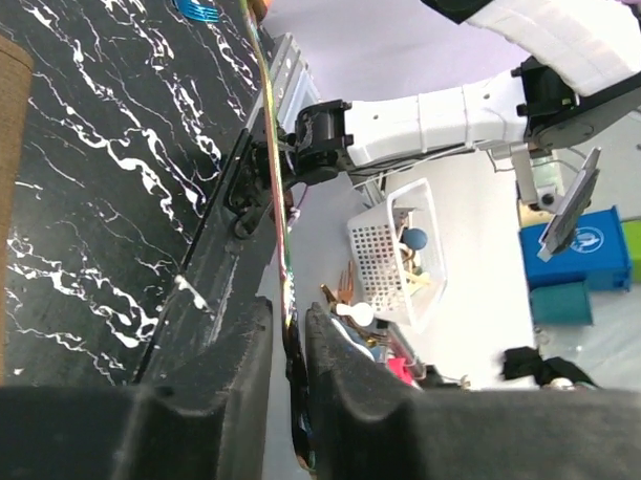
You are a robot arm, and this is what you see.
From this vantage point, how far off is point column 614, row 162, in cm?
265.6 cm.
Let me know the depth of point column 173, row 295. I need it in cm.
45.9 cm.
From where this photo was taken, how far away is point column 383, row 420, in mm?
39 mm.
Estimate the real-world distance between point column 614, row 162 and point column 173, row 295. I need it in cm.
288.8 cm.
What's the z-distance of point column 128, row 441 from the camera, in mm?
31 mm.
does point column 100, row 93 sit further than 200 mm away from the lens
Yes.
